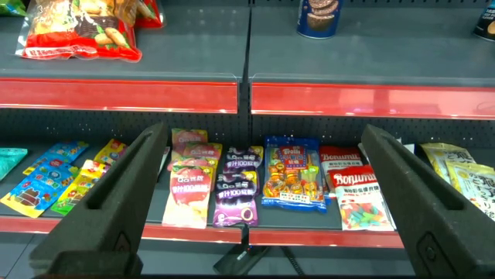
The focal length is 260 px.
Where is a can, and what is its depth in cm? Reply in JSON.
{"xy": [317, 26], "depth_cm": 40.3}
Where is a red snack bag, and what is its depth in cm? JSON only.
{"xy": [76, 28], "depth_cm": 35.4}
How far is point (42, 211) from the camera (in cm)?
63.7
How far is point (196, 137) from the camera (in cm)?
77.7
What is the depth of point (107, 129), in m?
0.785
